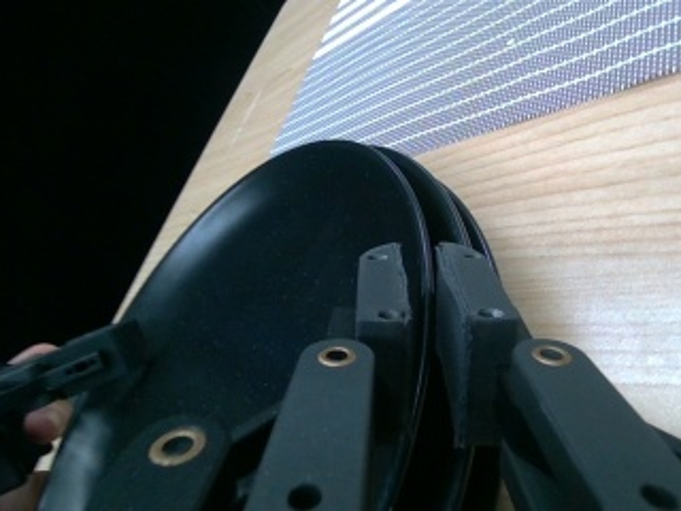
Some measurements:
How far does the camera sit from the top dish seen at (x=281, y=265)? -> About 21.3cm.
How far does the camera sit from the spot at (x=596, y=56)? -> About 17.0cm.
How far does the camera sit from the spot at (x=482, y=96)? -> About 20.9cm.
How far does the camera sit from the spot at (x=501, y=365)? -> About 7.5cm.
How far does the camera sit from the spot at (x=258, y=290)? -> About 22.0cm.
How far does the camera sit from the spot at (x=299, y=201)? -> About 21.0cm.
